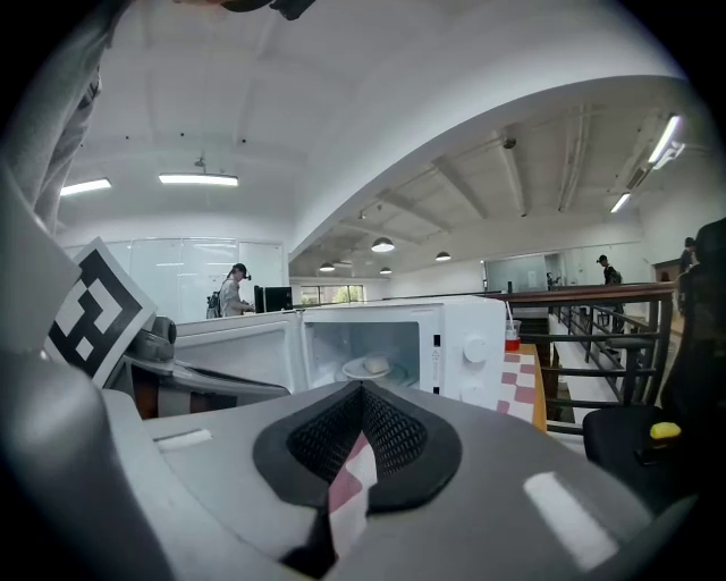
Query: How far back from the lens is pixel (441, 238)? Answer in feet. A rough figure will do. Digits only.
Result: 17
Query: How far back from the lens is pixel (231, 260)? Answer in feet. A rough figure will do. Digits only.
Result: 10
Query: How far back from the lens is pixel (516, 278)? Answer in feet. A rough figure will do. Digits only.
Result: 13
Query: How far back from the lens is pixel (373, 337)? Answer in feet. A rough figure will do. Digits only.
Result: 2
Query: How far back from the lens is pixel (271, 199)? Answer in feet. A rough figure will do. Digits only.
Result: 11
